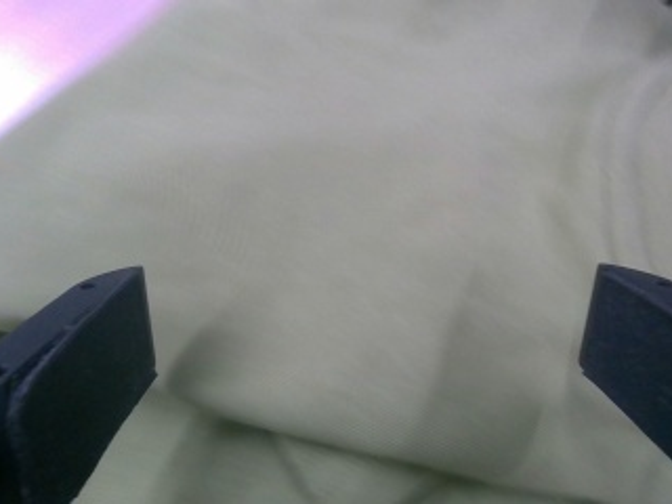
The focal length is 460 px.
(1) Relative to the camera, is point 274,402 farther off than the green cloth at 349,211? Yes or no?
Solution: no
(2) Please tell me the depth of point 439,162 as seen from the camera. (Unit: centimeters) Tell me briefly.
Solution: From the lens, point 439,162 is about 16.6 cm away.
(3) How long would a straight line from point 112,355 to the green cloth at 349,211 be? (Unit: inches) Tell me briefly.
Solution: Point 112,355 and the green cloth at 349,211 sit about 3.7 in from each other.
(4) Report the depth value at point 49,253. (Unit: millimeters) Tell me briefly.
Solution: In camera coordinates, point 49,253 has a depth of 133 mm.
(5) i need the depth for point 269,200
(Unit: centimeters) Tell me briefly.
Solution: Point 269,200 is at a depth of 15.4 cm.
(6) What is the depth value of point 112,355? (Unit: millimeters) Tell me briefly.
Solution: The distance from the camera to point 112,355 is 75 mm.
